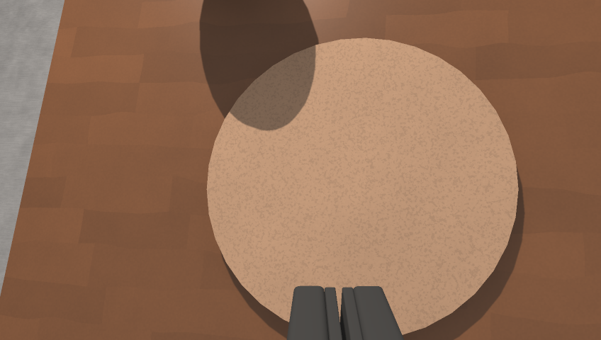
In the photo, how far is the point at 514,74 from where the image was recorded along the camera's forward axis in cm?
13.6

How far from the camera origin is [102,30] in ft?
0.552

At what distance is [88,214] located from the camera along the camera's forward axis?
0.491 feet

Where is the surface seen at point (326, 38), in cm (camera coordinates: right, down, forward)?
(1.0, -4.8, 15.0)

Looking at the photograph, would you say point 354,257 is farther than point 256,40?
No

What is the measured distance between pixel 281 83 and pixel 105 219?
8.0 centimetres

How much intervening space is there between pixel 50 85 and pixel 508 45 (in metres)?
0.174

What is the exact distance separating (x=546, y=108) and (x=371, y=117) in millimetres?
56

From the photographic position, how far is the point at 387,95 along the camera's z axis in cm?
13.7

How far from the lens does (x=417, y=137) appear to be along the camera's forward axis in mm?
132

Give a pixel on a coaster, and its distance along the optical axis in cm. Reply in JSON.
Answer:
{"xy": [363, 180], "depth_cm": 13.2}

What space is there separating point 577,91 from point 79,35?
187 mm

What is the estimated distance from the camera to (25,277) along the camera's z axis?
0.148 m

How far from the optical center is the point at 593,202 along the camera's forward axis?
0.123 meters

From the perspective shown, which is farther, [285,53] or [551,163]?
[285,53]

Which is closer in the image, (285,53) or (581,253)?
(581,253)

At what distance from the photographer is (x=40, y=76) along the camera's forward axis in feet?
4.264

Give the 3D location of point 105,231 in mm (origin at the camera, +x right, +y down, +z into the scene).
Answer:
(-70, 22, 147)
